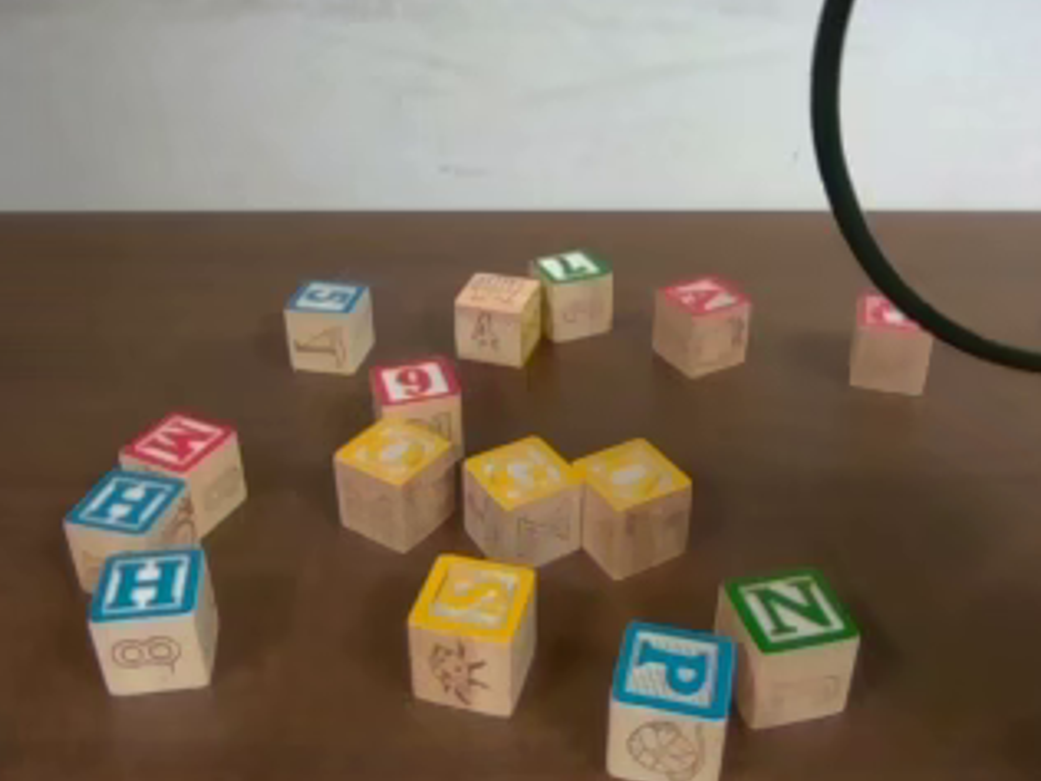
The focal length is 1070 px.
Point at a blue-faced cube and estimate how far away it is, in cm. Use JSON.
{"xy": [153, 598], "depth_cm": 30.7}
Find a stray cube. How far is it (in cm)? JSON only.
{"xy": [673, 687], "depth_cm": 27.8}
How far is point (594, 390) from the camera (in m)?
0.458
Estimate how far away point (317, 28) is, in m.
0.580
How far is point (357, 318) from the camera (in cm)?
46.8
